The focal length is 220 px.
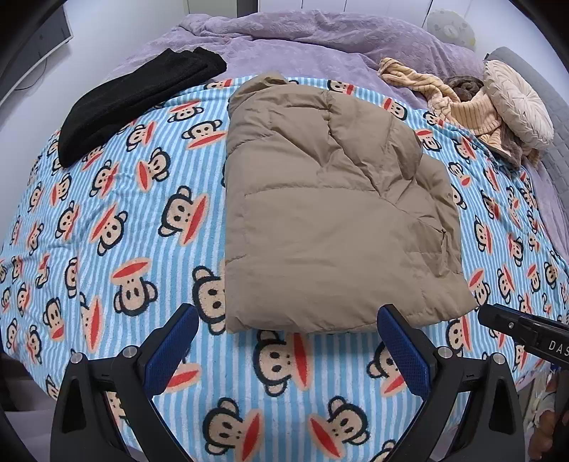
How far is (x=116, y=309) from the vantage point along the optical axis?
8.65 inches

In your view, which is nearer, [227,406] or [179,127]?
[227,406]

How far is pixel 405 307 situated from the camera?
16.5cm

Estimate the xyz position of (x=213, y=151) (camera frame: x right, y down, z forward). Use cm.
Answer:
(-11.8, -14.8, 32.0)

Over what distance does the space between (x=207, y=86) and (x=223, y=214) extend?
347mm

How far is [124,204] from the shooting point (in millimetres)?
279

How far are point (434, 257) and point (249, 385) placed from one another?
0.801ft

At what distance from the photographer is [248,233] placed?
0.628 feet

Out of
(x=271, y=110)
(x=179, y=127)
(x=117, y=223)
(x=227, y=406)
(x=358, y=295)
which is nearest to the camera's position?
(x=358, y=295)

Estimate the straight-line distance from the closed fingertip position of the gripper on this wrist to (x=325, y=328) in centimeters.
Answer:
5.4

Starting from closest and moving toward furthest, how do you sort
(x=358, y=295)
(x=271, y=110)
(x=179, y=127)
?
(x=358, y=295)
(x=271, y=110)
(x=179, y=127)

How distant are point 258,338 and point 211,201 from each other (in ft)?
0.63

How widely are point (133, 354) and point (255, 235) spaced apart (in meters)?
0.14

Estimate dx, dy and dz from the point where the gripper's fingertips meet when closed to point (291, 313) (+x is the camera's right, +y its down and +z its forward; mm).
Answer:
(4, 19, 32)

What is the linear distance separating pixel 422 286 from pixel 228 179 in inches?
8.86

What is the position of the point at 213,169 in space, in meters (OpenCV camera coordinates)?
(-0.110, -0.112, 0.310)

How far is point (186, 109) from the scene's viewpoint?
14.33 inches

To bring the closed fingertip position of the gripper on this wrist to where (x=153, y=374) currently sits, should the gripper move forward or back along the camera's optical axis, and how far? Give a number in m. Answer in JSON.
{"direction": "back", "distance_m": 0.068}

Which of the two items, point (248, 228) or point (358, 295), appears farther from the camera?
point (248, 228)

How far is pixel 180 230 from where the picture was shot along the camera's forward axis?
0.911ft

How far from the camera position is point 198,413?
180mm

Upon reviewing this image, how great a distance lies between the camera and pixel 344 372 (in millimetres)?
221

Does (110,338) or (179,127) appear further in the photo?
(179,127)

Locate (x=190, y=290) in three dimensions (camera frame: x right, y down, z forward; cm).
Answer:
(-11.6, 5.7, 24.5)

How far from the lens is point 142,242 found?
26.0cm

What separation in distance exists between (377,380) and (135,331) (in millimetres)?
309

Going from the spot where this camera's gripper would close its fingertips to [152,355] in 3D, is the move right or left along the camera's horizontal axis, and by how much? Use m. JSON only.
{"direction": "left", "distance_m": 0.053}
